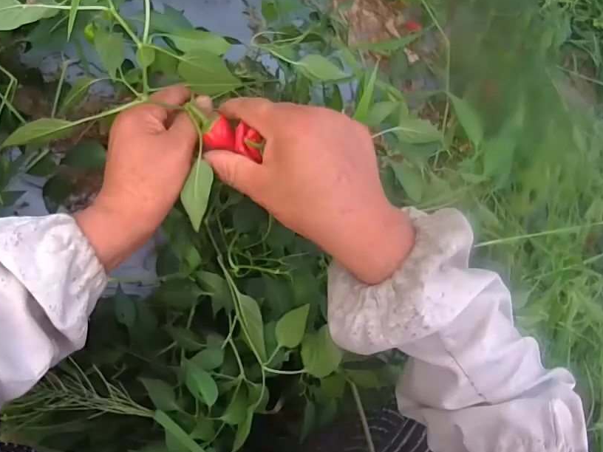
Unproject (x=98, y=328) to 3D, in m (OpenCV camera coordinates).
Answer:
(-0.225, 0.115, 0.464)

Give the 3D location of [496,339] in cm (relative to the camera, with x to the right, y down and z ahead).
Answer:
(13.9, 7.3, 28.9)

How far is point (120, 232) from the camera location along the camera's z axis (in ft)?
0.940

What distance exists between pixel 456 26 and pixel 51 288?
0.799m

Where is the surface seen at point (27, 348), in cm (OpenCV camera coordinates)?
(-16.4, 7.4, 23.2)

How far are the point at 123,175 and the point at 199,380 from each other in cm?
17.3

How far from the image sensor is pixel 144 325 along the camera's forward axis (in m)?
0.453

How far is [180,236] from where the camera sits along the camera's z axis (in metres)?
0.382

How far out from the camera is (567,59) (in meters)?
1.126

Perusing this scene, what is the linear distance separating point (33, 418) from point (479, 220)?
647 mm

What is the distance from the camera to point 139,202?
0.293 m

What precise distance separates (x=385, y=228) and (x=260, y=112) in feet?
0.356

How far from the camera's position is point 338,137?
0.288m

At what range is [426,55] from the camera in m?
0.844

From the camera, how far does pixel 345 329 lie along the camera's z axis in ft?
0.967

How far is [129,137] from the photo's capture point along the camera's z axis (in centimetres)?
30.0
